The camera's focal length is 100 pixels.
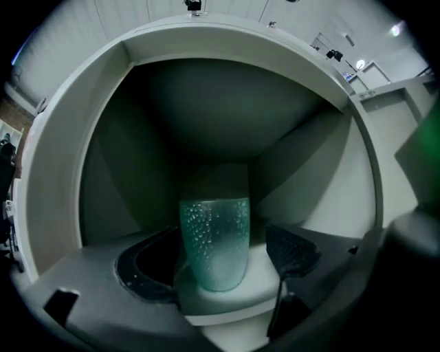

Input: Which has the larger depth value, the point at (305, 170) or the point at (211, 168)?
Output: the point at (211, 168)
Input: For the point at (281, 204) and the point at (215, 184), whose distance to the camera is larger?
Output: the point at (215, 184)
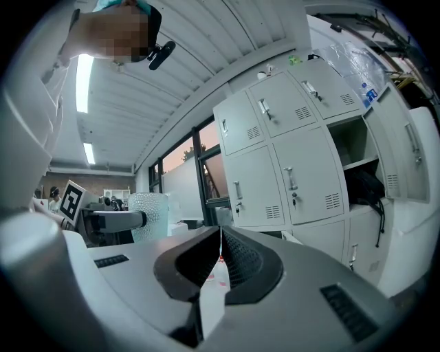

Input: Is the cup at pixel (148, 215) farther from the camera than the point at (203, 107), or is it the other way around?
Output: the point at (203, 107)
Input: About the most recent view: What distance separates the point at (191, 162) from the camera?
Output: 2013 mm
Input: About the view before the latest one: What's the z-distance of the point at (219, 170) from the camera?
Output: 424 mm
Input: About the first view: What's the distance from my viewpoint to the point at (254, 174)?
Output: 375 mm
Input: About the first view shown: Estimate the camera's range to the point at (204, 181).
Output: 408 mm
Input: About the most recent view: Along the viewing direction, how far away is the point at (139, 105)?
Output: 1378 mm
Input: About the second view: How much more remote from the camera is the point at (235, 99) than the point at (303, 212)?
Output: 250 mm
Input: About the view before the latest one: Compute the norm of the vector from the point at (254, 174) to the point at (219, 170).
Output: 144 mm
